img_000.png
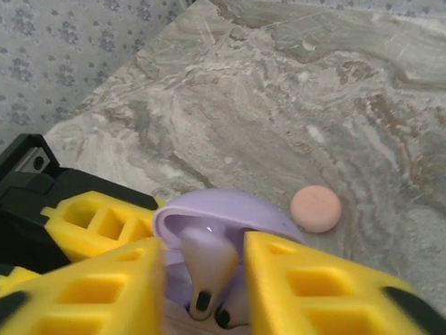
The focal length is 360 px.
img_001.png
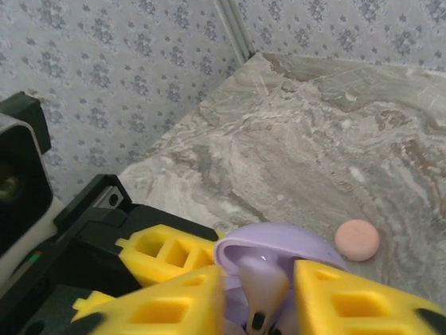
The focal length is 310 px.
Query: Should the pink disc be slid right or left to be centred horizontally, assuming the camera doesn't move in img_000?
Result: Left.
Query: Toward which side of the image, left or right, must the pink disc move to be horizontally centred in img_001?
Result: Left.
